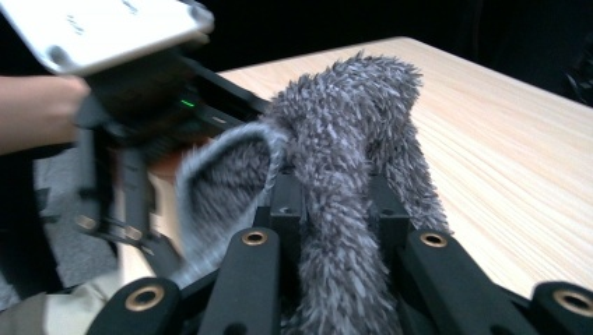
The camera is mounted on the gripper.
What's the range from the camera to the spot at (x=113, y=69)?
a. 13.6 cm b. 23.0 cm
a. 13.6 cm
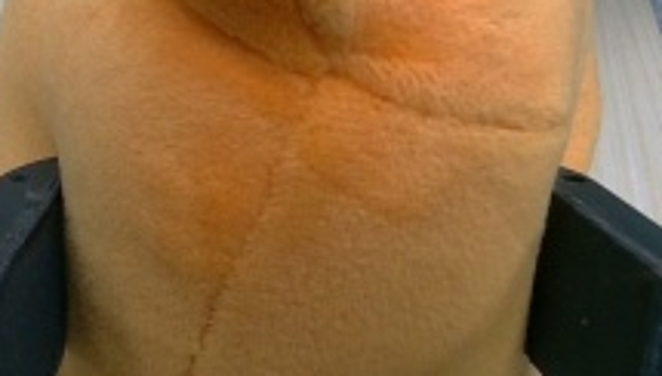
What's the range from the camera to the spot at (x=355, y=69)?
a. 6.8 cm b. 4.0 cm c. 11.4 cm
a. 6.8 cm
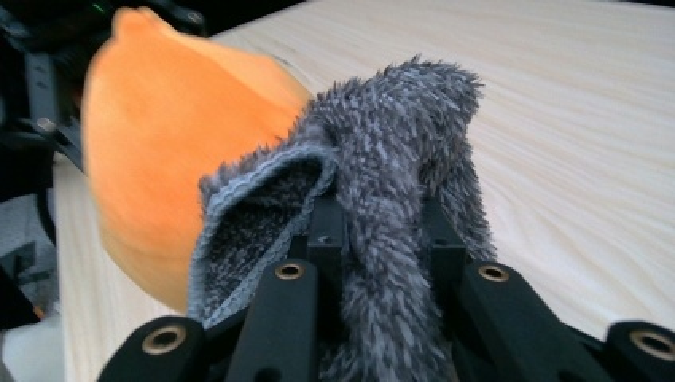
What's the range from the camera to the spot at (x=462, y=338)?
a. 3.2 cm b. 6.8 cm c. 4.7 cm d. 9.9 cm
b. 6.8 cm
